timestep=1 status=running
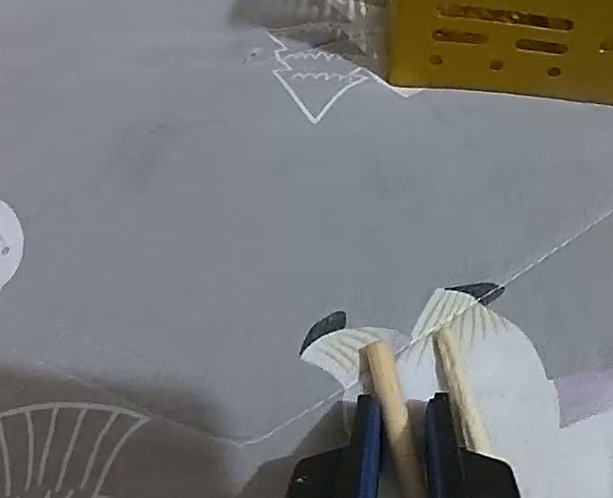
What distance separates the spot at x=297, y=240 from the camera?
Measured from the camera, the spot at x=297, y=240 is 0.155 metres away.
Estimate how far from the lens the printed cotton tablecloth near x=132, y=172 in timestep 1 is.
Measured from the camera, the printed cotton tablecloth near x=132, y=172 in timestep 1 is 0.174 metres away.
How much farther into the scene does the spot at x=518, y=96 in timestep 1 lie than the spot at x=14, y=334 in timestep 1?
Depth-wise, the spot at x=518, y=96 in timestep 1 exceeds the spot at x=14, y=334 in timestep 1 by 0.053 metres.
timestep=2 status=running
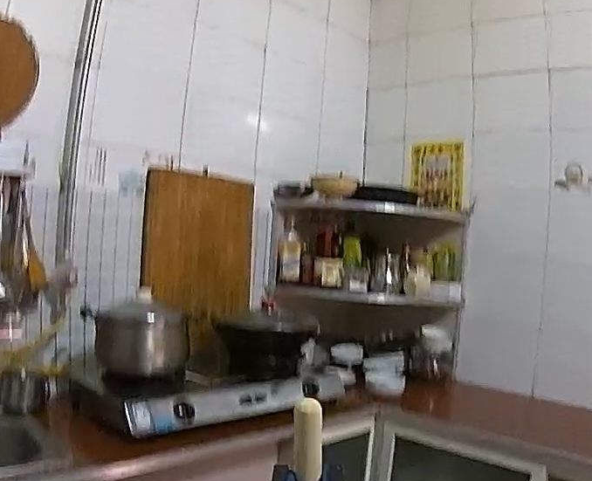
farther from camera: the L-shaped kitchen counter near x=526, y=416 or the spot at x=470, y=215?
Between the L-shaped kitchen counter near x=526, y=416 and the spot at x=470, y=215, the greater distance from the camera belongs to the spot at x=470, y=215.
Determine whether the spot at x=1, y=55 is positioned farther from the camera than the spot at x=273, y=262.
No
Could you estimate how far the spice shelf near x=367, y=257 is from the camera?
Measured from the camera, the spice shelf near x=367, y=257 is 2.101 metres away.
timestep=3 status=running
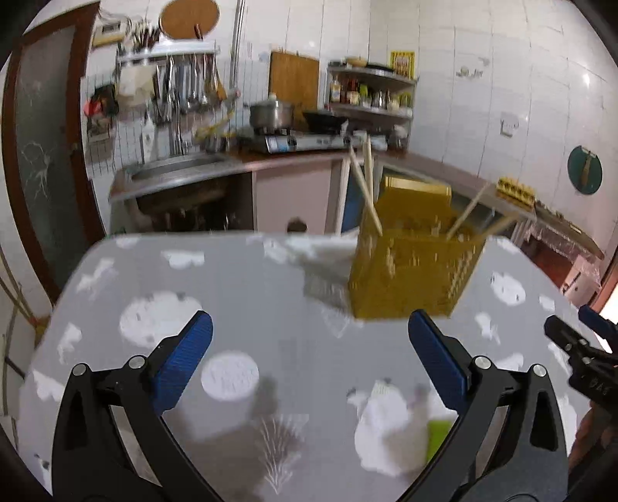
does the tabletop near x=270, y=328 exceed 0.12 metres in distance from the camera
Yes
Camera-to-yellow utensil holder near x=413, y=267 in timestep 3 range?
The distance between the lens and the yellow utensil holder near x=413, y=267 in timestep 3 is 0.251 metres.
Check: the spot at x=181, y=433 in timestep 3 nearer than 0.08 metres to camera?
No
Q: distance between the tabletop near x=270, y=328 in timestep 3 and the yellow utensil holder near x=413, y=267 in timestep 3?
The actual distance between the tabletop near x=270, y=328 in timestep 3 and the yellow utensil holder near x=413, y=267 in timestep 3 is close to 0.181 metres.
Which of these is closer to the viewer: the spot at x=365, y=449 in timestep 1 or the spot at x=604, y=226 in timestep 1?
Measured from the camera, the closer of the spot at x=365, y=449 in timestep 1 and the spot at x=604, y=226 in timestep 1 is the spot at x=365, y=449 in timestep 1.
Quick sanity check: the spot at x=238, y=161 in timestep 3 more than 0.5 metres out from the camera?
Yes
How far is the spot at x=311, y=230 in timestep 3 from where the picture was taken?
The camera's distance to the spot at x=311, y=230 in timestep 3 comes out to 1.514 metres.
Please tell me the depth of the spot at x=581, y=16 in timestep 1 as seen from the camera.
The picture puts the spot at x=581, y=16 in timestep 1 at a depth of 0.165 metres.
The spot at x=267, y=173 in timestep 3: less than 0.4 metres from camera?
No
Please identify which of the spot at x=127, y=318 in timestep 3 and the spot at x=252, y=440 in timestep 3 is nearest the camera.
Checking the spot at x=127, y=318 in timestep 3 against the spot at x=252, y=440 in timestep 3, the one with less depth is the spot at x=252, y=440 in timestep 3.
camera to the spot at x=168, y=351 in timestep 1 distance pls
The spot at x=168, y=351 in timestep 1 appears at a camera distance of 0.135 metres.
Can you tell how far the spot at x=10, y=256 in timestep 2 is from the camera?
The spot at x=10, y=256 in timestep 2 lies at roughly 1.307 metres from the camera.
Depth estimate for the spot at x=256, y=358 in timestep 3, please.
The camera depth at the spot at x=256, y=358 in timestep 3 is 0.235 metres.
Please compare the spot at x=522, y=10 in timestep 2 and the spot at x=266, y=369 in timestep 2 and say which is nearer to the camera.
From the camera's viewpoint, the closer of the spot at x=522, y=10 in timestep 2 and the spot at x=266, y=369 in timestep 2 is the spot at x=266, y=369 in timestep 2.
